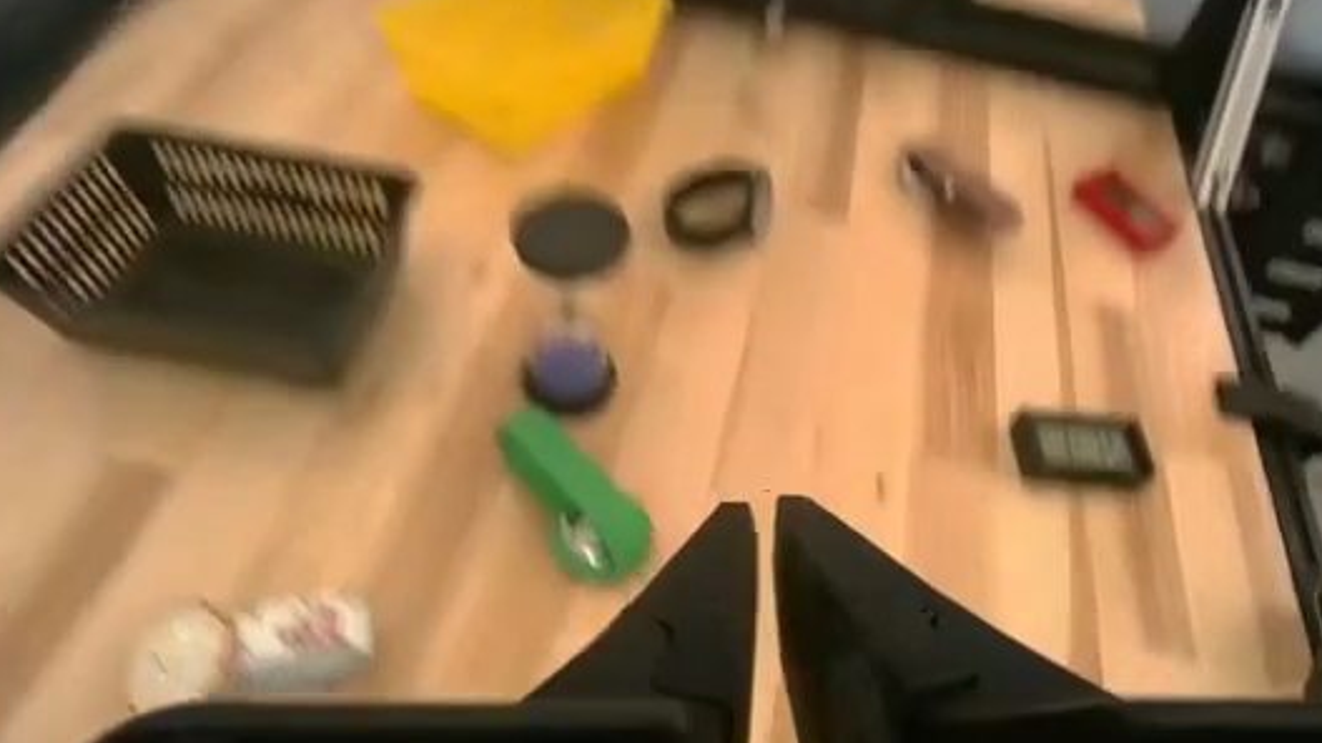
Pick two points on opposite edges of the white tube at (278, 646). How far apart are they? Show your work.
Real size ≈ 8.4 cm
Edge pixels: (128, 661), (373, 638)
Apparent size = √((373 - 128)² + (661 - 638)²) = 246 px
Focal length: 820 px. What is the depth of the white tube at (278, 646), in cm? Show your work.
Depth = focal length · real size / apparent size = 820 · 8.4 / 246 = 28.0 cm
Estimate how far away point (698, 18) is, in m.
0.602
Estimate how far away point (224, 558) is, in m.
0.322
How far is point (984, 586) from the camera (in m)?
0.357
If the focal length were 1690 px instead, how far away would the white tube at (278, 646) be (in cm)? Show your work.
Depth = focal length · real size / apparent size = 1690 · 8.4 / 246 = 57.7 cm
